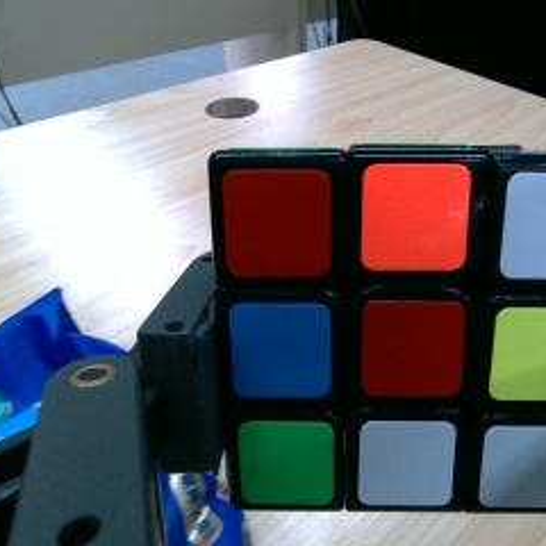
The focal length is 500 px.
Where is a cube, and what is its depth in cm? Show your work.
Pixel: (417, 342)
Edges: (418, 144), (418, 508)
Size in pixels = 508 - 144 = 364 px
True size ≈ 5.9 cm
Distance = focal length * true size / size in pixels = 500 * 5.9 / 364 = 8.1 cm
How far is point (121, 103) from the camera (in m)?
0.464
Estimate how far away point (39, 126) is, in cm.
42.5
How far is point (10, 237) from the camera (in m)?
0.305
